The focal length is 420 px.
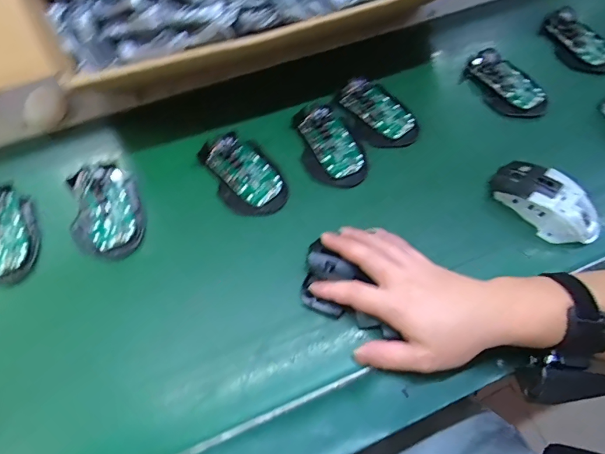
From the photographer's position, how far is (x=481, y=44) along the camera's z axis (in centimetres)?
63.1

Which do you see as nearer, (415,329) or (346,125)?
(415,329)

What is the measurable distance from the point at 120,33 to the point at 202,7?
93 mm

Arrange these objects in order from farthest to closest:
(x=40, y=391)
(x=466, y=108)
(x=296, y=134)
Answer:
(x=466, y=108) > (x=296, y=134) > (x=40, y=391)

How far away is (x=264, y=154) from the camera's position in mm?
491

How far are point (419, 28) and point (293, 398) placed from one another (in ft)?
1.649

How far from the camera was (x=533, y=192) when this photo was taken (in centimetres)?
44.1

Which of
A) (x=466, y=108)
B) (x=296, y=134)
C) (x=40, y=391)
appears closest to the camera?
(x=40, y=391)

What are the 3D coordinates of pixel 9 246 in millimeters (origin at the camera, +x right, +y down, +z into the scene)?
(-297, 20, 423)

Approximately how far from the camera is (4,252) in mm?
420

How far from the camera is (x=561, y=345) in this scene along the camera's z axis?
0.346m

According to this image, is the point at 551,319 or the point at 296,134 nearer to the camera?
the point at 551,319

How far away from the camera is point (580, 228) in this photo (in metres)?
0.435

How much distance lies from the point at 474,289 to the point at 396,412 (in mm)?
127

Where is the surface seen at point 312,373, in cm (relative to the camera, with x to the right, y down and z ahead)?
(0.9, 13.7, 39.3)

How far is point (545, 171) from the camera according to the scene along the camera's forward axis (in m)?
0.453

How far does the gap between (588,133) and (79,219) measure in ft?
1.948

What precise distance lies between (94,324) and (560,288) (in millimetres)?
430

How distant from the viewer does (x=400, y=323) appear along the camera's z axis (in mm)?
367

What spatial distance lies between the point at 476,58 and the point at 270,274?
0.407 metres

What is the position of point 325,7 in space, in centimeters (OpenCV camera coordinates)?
(2.6, -24.4, 46.4)

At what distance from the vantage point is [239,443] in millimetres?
359
